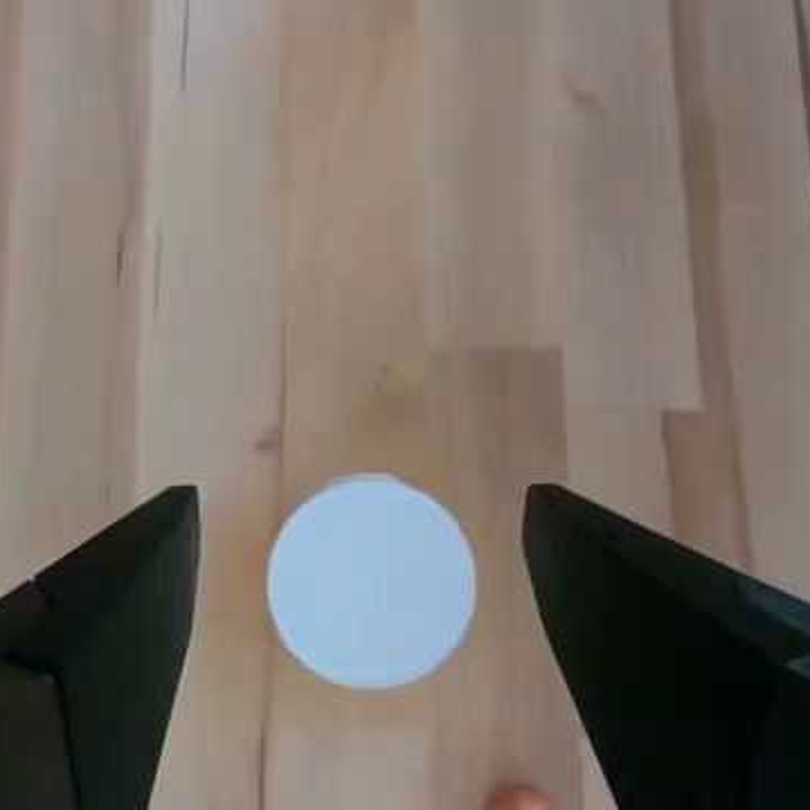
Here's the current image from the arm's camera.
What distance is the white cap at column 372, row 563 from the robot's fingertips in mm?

54 mm

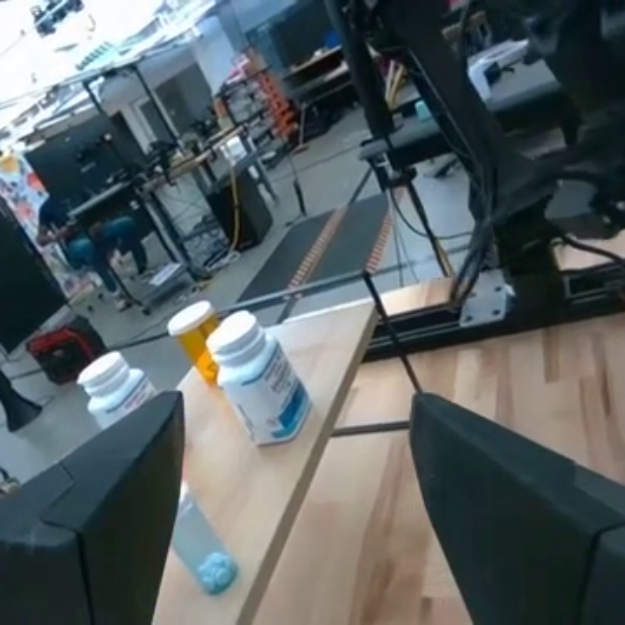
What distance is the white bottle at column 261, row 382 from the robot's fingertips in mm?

262 mm

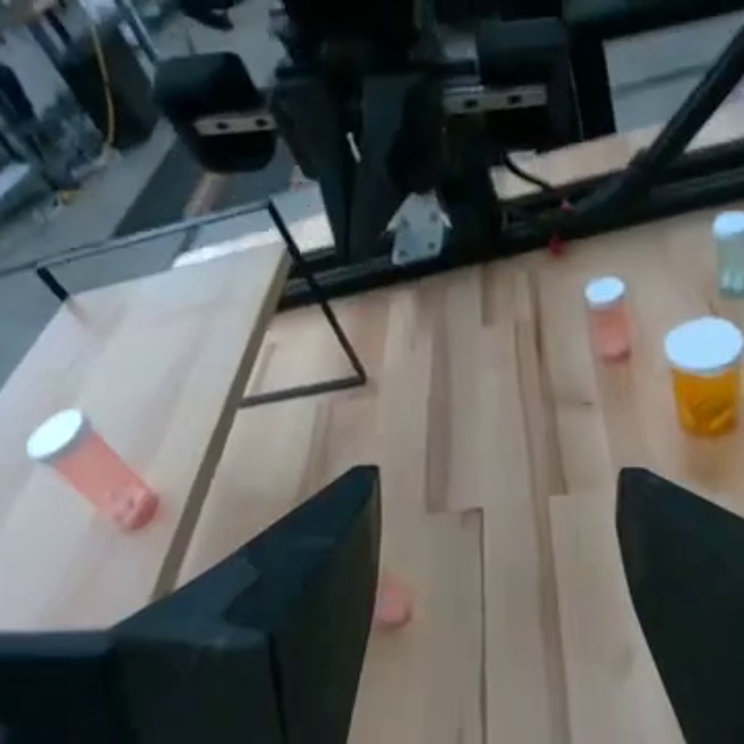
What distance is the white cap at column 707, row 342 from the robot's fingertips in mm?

328 mm

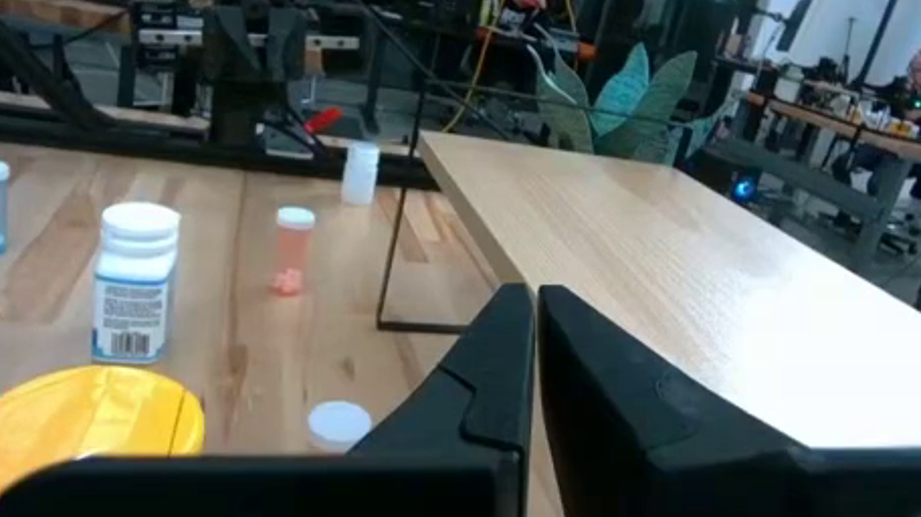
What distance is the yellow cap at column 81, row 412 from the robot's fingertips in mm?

108 mm

